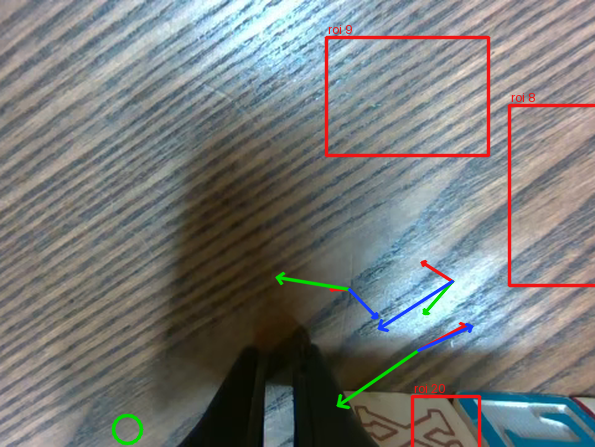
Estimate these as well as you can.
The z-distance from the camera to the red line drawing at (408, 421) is 8.8 centimetres.
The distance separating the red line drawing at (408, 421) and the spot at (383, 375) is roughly 1.3 centimetres.
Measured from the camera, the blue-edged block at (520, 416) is 9.4 centimetres away.
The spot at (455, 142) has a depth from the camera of 8.7 centimetres.
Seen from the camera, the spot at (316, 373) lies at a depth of 7.7 centimetres.
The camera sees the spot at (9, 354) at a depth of 9.2 centimetres.
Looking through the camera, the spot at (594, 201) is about 9.2 centimetres away.
